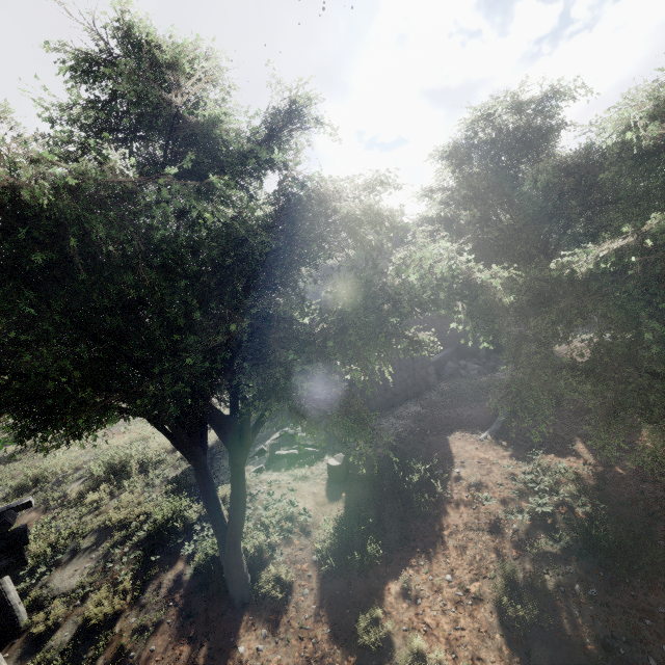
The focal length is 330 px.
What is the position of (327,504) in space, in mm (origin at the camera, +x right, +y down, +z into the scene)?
(-114, 4210, 8141)

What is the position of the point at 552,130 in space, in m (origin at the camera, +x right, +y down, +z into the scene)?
(4.55, -4.19, 6.89)

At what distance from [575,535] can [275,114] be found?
895cm

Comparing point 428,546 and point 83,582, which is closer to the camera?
point 428,546

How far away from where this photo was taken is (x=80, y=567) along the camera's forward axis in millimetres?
7609

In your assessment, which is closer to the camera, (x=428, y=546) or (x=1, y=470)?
(x=428, y=546)

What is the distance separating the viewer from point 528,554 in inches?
236

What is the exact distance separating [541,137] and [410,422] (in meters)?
8.35

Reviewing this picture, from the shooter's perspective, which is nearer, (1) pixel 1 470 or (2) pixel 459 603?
(2) pixel 459 603

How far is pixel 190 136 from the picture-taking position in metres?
4.41

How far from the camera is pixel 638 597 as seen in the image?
5051mm

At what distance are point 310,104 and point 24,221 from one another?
495cm

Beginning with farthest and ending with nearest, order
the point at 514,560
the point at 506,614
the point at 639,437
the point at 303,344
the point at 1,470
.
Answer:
1. the point at 1,470
2. the point at 639,437
3. the point at 514,560
4. the point at 506,614
5. the point at 303,344

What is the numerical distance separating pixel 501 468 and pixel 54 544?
11.4 m

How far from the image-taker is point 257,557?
6.69 meters

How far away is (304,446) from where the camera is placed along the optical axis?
10.9 m

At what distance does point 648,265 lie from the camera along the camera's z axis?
3381 millimetres

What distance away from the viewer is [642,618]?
4.81 m

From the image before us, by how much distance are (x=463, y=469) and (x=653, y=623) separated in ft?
12.5

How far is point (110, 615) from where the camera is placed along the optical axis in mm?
6344

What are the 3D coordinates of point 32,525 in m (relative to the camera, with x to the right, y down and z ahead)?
(-8.73, 5.62, 9.69)

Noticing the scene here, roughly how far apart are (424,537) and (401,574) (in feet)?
3.06

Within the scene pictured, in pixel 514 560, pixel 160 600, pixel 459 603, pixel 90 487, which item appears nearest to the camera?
pixel 459 603
